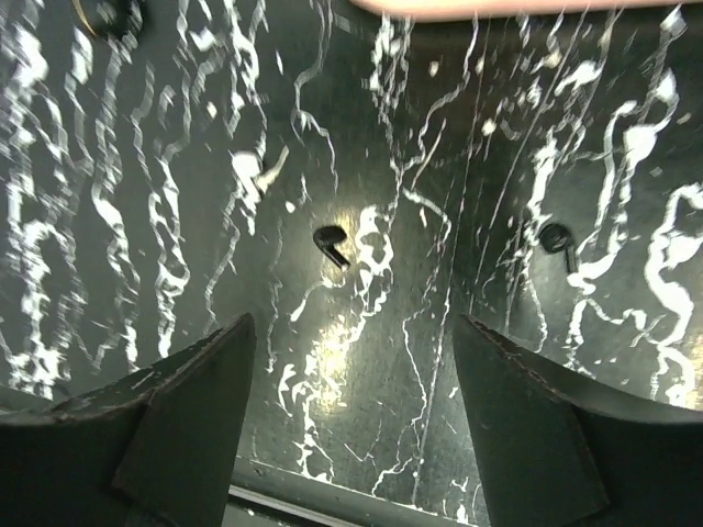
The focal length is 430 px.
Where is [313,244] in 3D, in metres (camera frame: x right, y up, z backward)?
(-0.029, 0.016, -0.294)

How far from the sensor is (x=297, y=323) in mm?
305

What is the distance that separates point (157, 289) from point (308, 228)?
0.449 ft

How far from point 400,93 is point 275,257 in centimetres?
13.7

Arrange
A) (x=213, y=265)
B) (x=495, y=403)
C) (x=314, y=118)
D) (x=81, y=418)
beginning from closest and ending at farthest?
(x=81, y=418)
(x=495, y=403)
(x=314, y=118)
(x=213, y=265)

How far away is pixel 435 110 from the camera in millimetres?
261

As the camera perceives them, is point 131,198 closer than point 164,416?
No

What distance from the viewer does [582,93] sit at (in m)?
0.24

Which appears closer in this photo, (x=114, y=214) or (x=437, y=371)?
(x=437, y=371)

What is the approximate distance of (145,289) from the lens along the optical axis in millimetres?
339

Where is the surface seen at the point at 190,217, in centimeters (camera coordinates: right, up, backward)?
(-12.3, 3.7, -31.9)

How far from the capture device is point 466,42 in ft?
0.82

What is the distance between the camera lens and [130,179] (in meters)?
0.33

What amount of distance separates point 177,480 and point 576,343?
237 millimetres

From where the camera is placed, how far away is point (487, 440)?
0.11 metres

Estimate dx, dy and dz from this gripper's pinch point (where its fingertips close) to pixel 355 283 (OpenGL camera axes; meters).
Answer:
(0.001, 0.009, -0.140)

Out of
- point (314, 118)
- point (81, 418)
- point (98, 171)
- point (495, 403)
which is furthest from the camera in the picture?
point (98, 171)

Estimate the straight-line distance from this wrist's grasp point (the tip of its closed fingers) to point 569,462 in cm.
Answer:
9.1

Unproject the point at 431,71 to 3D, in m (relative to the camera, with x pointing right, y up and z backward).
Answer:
(0.046, 0.119, -0.259)

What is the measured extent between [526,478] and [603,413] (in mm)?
28

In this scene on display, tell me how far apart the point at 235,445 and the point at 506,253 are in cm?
19.3

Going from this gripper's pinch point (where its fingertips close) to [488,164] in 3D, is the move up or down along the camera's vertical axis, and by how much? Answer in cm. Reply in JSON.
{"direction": "up", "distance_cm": 8.1}

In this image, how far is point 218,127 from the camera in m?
0.30

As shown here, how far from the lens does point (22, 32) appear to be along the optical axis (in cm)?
34.4

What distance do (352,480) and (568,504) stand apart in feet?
0.88

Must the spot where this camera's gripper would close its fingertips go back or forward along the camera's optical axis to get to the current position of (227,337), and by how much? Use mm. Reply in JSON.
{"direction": "back", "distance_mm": 28}

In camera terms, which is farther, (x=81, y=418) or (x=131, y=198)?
(x=131, y=198)
